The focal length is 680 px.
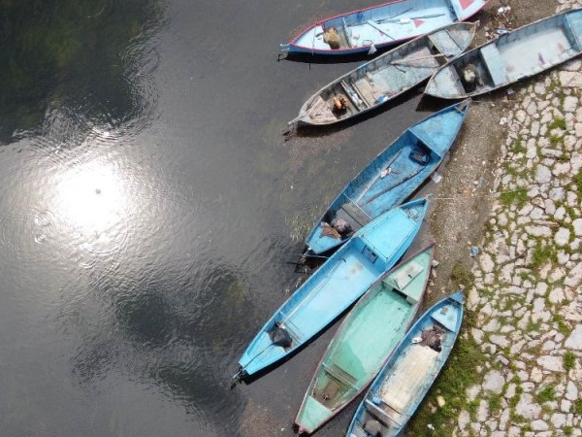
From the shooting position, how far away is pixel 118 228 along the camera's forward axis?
25.4 m

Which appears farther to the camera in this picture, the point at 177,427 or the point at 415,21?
the point at 415,21

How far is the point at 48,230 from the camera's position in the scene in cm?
2505

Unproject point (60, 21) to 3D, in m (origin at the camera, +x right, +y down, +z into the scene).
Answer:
(-9.78, -8.40, 27.44)

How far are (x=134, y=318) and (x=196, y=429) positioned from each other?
14.6ft

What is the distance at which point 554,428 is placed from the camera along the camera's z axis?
22989mm

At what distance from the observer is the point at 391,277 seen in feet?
79.7

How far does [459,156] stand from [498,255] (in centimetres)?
388

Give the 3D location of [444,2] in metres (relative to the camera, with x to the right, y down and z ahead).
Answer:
(5.93, -8.54, 27.83)

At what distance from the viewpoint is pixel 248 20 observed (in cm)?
2812

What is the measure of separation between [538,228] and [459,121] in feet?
15.1

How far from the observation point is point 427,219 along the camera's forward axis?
25.6 metres

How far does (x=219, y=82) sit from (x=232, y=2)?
378 cm

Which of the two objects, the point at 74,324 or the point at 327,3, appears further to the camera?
the point at 327,3

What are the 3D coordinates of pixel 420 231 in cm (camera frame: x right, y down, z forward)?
(451, 44, 2552)

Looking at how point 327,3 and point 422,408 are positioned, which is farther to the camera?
point 327,3

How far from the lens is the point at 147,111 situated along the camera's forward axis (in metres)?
26.8

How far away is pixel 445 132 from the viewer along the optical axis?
84.8 feet

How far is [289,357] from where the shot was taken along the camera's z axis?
24.1 m

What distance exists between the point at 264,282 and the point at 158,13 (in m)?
12.3

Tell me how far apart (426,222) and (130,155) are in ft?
37.4
